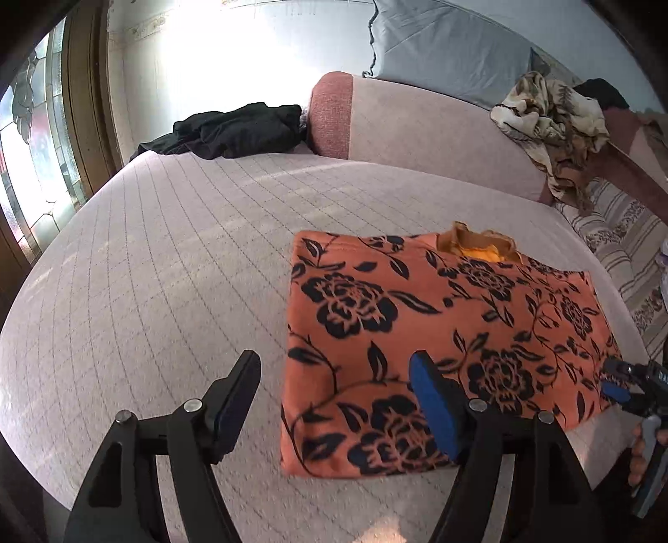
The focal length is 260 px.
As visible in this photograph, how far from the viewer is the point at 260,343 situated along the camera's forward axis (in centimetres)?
20.7

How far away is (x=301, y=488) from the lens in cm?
13.1

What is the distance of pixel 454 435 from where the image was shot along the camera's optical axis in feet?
0.208

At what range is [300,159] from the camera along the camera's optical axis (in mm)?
501

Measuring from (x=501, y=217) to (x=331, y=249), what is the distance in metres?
0.407

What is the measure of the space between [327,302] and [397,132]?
0.522 meters

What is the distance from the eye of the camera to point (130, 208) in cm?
33.8

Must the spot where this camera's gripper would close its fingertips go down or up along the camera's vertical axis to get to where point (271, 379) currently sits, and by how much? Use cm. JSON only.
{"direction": "down", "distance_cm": 3.7}

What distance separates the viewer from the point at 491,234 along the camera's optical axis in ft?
1.088

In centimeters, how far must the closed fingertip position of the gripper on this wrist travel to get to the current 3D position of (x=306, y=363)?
4.2

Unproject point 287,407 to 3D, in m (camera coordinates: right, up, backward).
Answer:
(-0.029, -0.075, -0.145)

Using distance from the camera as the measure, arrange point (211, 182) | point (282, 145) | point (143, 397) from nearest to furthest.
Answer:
point (143, 397) < point (211, 182) < point (282, 145)

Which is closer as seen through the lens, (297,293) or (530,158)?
(297,293)

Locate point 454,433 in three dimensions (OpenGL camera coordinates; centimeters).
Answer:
(3.8, -4.6, -6.4)

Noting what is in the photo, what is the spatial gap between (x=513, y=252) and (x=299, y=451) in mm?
389

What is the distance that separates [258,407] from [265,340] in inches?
2.35

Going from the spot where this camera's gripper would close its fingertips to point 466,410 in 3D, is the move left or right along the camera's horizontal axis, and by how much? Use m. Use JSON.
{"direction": "right", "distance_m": 0.044}

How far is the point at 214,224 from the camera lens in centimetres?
31.5

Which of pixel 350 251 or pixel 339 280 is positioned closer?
pixel 339 280

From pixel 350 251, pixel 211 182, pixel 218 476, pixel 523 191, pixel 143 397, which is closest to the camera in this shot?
pixel 218 476

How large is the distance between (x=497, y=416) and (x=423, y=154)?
636 millimetres

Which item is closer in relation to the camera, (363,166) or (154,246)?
(154,246)

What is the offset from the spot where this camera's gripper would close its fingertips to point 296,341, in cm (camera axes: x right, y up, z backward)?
(-2.6, -0.4, -4.4)

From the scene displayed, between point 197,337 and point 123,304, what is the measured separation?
11.2 cm

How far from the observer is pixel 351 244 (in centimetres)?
26.5

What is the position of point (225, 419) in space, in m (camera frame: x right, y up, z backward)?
(-0.035, -0.043, -0.070)

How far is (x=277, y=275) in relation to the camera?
26.4 centimetres
